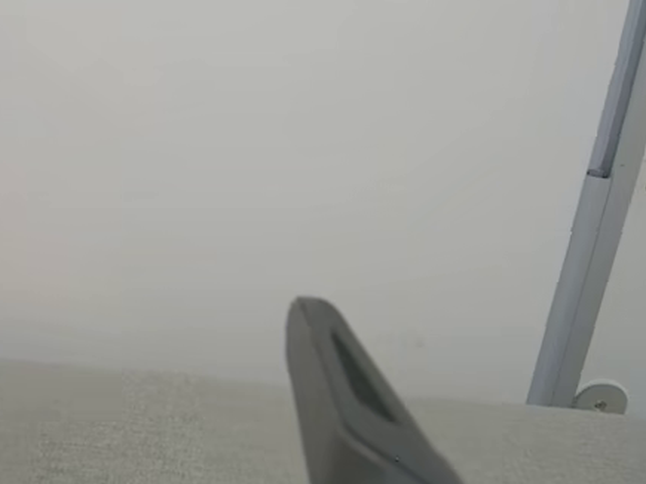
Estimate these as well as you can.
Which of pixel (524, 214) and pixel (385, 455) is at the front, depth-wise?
pixel (385, 455)
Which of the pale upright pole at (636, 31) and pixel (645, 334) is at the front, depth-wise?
pale upright pole at (636, 31)
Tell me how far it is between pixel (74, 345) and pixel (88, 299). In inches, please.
1.7
